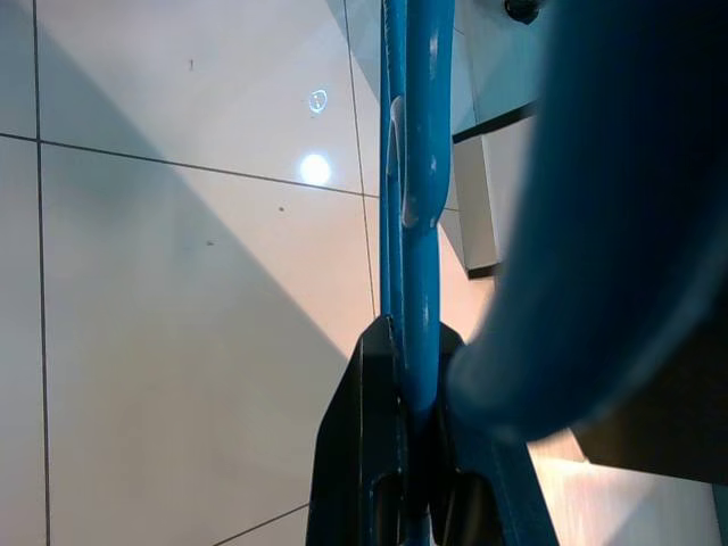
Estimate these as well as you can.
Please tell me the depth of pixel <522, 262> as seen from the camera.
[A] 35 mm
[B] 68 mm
B
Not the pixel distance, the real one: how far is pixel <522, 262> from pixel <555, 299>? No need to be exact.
7 mm
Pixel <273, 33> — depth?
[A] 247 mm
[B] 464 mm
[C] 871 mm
C
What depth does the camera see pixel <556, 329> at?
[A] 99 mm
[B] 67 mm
B
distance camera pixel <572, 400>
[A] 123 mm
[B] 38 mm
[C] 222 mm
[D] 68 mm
D
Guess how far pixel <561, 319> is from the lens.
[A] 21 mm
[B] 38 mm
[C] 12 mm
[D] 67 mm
D
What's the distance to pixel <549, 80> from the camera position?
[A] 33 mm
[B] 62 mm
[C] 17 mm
B
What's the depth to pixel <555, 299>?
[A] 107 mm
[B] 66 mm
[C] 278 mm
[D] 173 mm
B
